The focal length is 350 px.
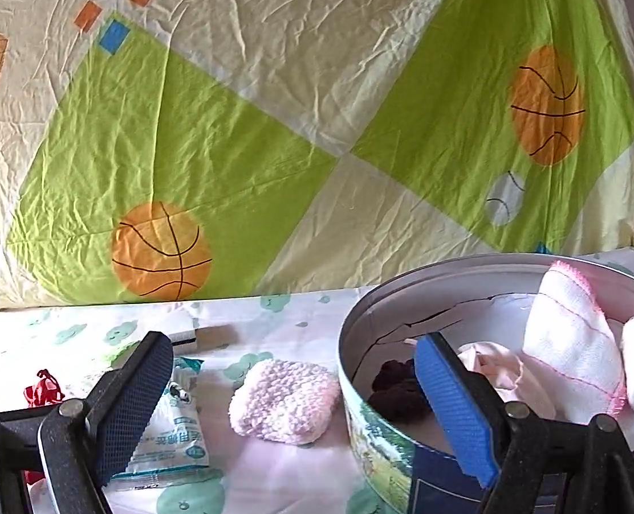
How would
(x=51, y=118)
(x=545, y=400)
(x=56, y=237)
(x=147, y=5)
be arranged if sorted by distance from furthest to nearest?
1. (x=56, y=237)
2. (x=51, y=118)
3. (x=147, y=5)
4. (x=545, y=400)

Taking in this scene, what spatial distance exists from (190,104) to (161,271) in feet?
0.729

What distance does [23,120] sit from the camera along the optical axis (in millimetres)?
349

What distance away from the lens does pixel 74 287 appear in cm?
44.9

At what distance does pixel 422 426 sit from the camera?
206mm

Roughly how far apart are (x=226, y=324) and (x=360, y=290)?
172mm

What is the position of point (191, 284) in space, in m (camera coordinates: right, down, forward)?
(-0.171, 0.039, 0.458)

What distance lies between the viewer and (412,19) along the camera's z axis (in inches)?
12.86

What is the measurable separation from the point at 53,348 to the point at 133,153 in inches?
11.16

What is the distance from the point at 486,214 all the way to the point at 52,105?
0.608m

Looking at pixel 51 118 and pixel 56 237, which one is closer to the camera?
pixel 51 118

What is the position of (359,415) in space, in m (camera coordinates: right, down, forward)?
(0.023, 0.083, 0.168)

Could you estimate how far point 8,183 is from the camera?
37.9cm

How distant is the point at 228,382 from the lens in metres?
0.295

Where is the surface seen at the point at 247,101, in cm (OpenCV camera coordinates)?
(-7.6, -17.3, 35.7)

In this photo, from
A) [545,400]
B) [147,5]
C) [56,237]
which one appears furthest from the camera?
[56,237]

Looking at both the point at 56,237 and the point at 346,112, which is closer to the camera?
the point at 346,112

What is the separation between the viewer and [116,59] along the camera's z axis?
0.332 m

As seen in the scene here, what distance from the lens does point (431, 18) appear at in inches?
12.69

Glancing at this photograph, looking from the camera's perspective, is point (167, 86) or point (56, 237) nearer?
point (167, 86)

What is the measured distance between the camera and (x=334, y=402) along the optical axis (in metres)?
0.233

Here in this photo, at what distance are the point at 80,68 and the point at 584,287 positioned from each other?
1.949 ft

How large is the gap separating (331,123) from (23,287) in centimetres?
57.0
